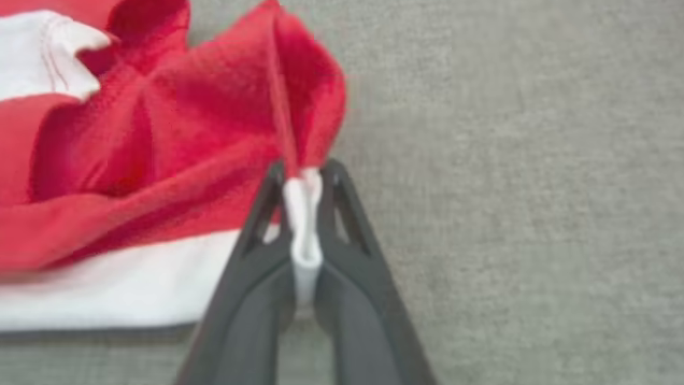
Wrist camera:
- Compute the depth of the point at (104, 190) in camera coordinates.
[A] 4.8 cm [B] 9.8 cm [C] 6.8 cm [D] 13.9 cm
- D
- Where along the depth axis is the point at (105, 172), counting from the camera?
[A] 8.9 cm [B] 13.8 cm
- B
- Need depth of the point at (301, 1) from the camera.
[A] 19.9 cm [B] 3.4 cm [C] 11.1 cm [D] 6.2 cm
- A
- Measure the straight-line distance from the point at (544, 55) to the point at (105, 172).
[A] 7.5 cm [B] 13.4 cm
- B
